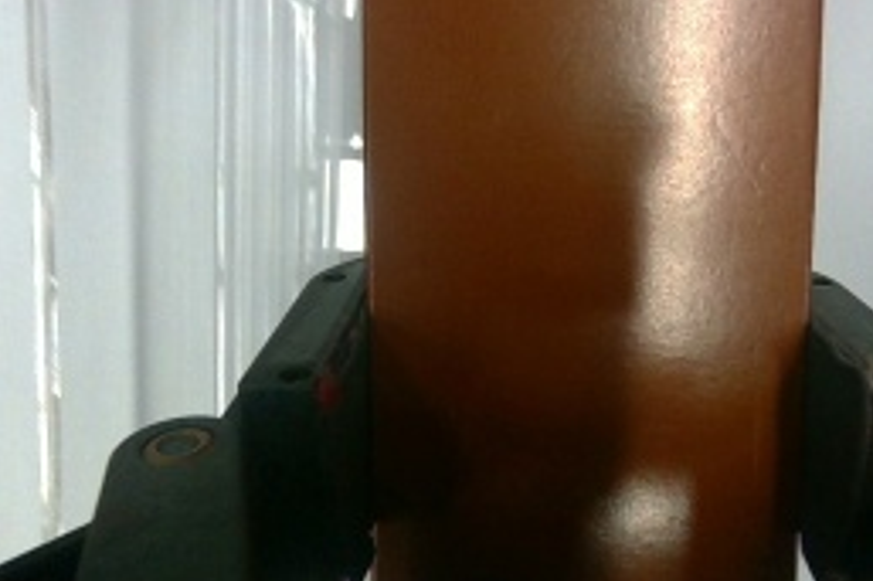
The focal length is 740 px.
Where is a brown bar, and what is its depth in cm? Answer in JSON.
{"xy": [592, 15], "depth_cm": 7.8}
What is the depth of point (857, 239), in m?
0.214
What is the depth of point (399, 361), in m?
0.087
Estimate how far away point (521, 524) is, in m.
0.085
